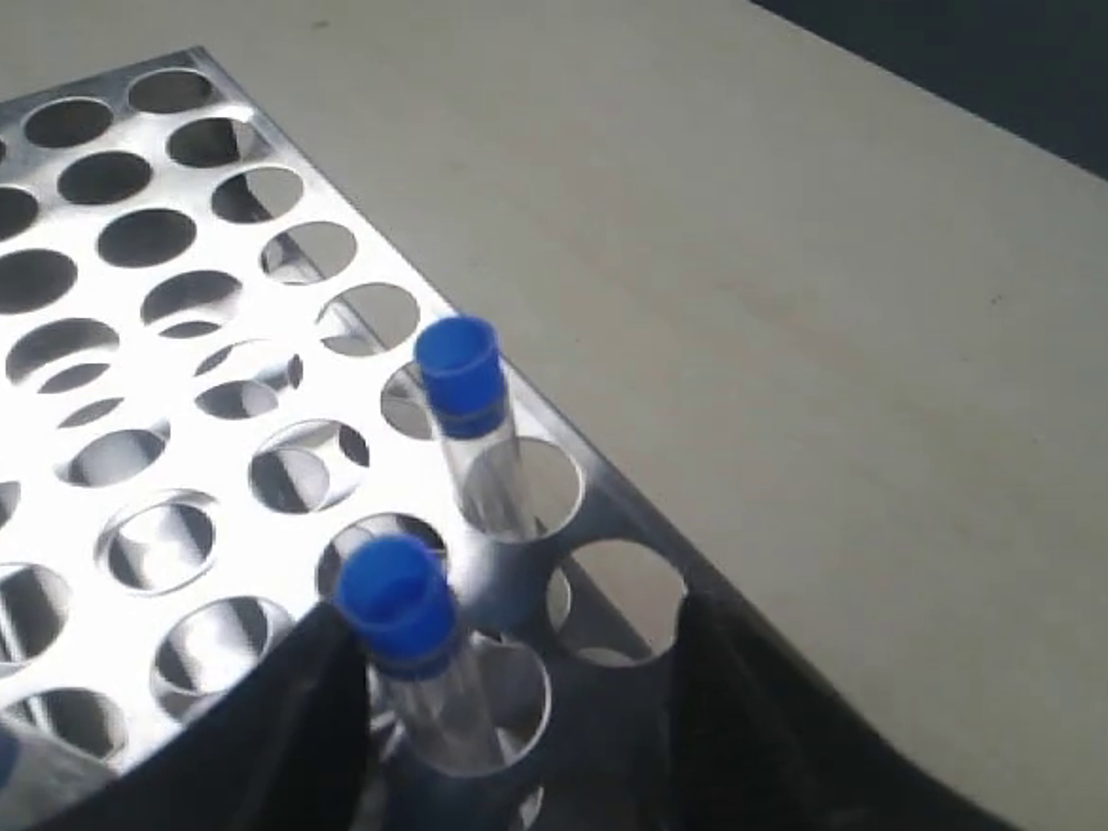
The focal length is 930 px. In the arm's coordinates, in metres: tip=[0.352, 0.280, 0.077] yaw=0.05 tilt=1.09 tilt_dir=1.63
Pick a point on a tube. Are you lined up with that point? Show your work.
Tube: at (398, 602)
Where the gripper would land, going straight down: (522, 708)
Error right in the image: about -0.014 m
Error up in the image: about -0.002 m
Image right, in the arm's axes = (cos(yaw), sin(yaw)) = (cos(0.05), sin(0.05)) = (0.999, 0.050)
Image up, in the arm's axes = (-sin(yaw), cos(yaw)) = (-0.050, 0.999)
Move = error right * image right + error up * image up = -0.014 * (0.999, 0.050) + (-0.002) * (-0.050, 0.999) = (-0.014, -0.003) m
Target = tip + move = (0.352, 0.280) + (-0.014, -0.003) = (0.338, 0.277) m
Distance to move = sqrt((-0.014)^2 + (-0.003)^2) = 0.014 m
Lined up (within 0.02 m)? 0.014 < 0.02, so yes
